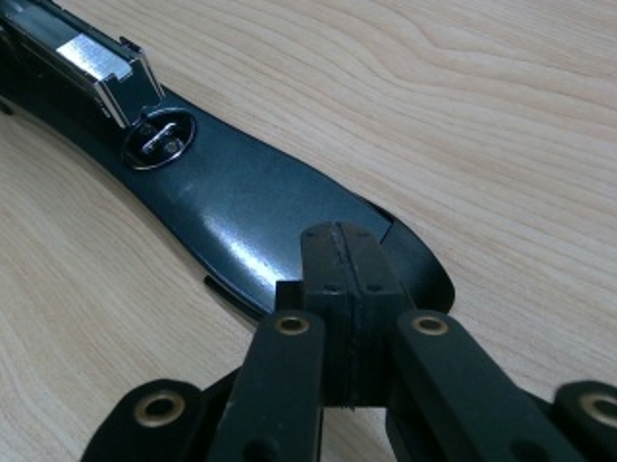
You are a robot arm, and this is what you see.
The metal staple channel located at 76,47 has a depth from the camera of 13.2 centimeters.
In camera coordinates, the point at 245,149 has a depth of 14.0 centimeters.
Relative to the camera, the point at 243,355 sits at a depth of 12.2 centimeters.
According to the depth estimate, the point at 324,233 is 9.1 centimeters from the camera.
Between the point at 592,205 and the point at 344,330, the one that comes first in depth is the point at 344,330.
